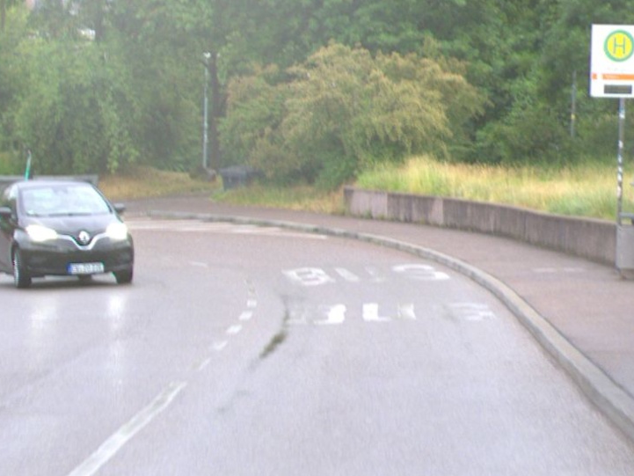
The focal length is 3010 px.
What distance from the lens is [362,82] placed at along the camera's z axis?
6363 centimetres

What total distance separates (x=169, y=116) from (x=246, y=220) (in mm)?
13182

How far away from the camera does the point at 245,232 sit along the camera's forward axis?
5839cm

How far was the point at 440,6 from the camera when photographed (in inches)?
2685

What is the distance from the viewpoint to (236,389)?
2259 cm

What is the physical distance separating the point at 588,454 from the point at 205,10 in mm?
53649

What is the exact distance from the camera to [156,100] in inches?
2903

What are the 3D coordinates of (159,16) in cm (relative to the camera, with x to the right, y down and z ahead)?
(-393, -550, 7565)

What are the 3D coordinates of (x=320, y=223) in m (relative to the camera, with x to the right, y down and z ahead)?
(0.07, -0.28, 58.13)

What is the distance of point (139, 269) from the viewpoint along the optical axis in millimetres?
44395

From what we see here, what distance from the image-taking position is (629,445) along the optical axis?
17542mm

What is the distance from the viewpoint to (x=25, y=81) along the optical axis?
261 ft

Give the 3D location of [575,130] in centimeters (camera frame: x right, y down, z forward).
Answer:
(648, -267, 7529)

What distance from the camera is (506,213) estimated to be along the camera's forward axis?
53.3m

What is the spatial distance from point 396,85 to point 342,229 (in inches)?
291
